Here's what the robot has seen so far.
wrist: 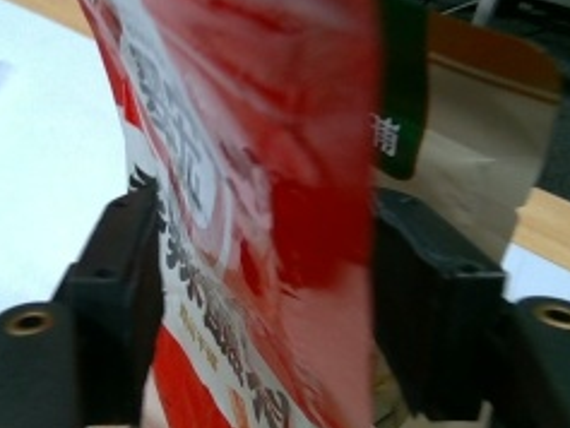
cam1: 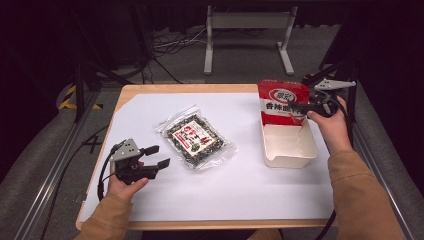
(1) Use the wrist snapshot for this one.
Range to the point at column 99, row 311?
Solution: 70 mm or so.
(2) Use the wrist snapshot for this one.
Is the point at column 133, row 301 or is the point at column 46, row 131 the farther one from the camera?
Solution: The point at column 46, row 131.
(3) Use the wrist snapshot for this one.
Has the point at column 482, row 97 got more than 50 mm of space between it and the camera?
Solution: yep
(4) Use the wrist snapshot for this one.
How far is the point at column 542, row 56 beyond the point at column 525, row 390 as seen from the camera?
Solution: The gap is 30 mm.
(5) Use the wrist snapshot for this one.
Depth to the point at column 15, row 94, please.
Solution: Around 362 mm.
